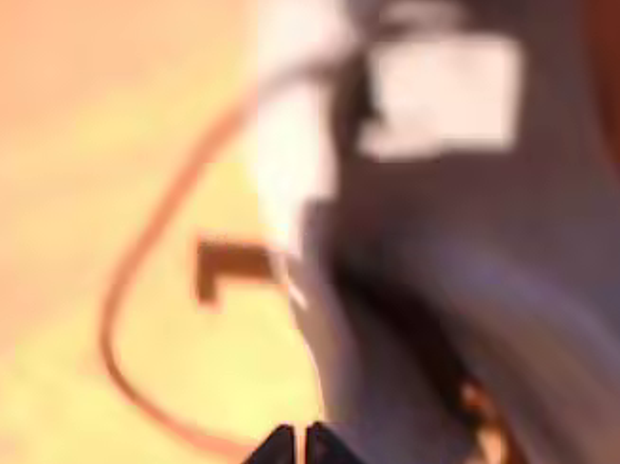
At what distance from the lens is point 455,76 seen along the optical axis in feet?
0.719

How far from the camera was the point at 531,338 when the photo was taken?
19.3 cm

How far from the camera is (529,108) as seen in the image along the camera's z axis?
21.5 cm

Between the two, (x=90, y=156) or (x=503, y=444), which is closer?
(x=503, y=444)

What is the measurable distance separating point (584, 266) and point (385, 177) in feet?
0.174

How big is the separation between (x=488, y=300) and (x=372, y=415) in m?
0.052

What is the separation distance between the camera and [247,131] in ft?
0.818

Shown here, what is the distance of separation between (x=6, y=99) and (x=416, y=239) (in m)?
0.146

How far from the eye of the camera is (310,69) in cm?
23.4

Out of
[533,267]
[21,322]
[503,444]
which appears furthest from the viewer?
[21,322]

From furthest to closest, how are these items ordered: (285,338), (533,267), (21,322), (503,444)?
1. (21,322)
2. (285,338)
3. (503,444)
4. (533,267)

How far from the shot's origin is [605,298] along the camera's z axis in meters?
0.198

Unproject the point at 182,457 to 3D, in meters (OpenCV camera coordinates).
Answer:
(-0.039, 0.070, 0.262)

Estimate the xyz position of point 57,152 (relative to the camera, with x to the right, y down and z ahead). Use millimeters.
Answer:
(-80, -25, 271)

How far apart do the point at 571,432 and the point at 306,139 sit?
0.099 meters

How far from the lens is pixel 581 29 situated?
0.220 meters

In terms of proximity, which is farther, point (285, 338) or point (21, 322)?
point (21, 322)

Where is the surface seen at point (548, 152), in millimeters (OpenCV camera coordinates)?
(58, -19, 212)

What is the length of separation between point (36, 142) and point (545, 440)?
17.7 cm

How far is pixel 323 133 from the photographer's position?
229 millimetres

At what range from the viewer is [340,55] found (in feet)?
0.753

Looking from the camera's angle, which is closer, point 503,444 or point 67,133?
point 503,444

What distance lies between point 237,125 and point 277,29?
0.097 ft
